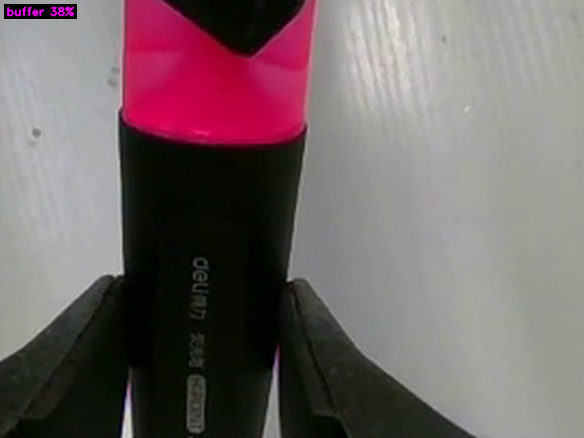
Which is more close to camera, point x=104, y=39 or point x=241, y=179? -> point x=241, y=179
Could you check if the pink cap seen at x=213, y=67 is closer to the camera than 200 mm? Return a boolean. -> true
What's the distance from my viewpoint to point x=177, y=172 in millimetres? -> 124 mm
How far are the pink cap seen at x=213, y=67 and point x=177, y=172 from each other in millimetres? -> 17 mm
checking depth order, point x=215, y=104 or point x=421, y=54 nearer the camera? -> point x=215, y=104
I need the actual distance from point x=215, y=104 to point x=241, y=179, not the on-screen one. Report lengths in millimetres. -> 13 mm
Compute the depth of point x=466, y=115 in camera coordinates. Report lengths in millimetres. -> 328 mm
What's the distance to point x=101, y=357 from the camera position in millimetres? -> 105 mm
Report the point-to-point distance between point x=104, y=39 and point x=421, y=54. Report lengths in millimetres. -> 127 mm
